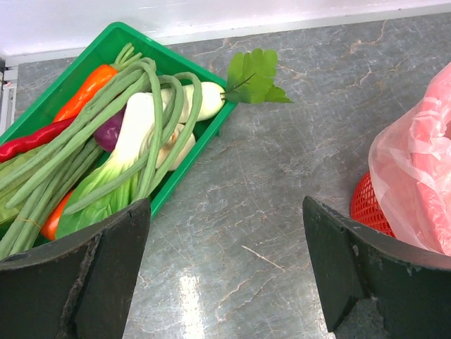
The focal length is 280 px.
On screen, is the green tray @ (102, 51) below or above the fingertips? In the picture, the green tray @ (102, 51) is above the fingertips.
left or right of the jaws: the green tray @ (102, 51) Left, judging by the image.
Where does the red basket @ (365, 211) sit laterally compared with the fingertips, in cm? About 17.4 cm right, I think.
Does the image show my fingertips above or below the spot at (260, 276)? The fingertips appear above the spot at (260, 276) in the image.
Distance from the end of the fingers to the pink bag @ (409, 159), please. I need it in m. Estimated at 0.154 m.
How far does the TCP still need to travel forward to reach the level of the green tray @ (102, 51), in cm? Roughly 34.6 cm.
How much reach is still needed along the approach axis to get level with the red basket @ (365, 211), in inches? The red basket @ (365, 211): 4.0 in.
